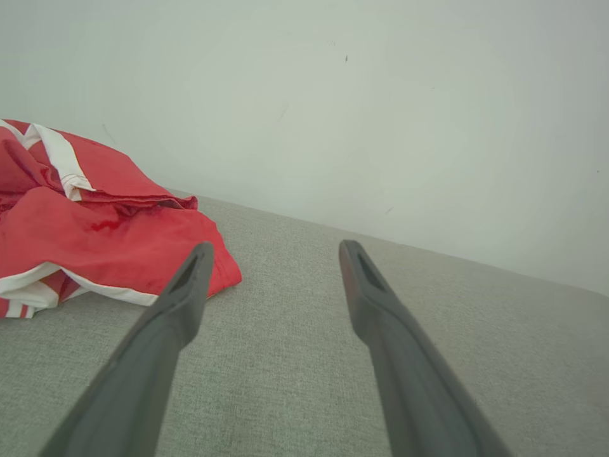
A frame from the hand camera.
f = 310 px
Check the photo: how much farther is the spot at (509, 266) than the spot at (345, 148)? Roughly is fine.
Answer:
14 cm.
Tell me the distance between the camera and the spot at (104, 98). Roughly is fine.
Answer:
52 cm.
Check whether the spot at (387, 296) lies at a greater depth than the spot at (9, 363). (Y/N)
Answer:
N.
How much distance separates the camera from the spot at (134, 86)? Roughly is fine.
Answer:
52 cm.
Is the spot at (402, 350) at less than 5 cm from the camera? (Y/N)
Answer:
N.
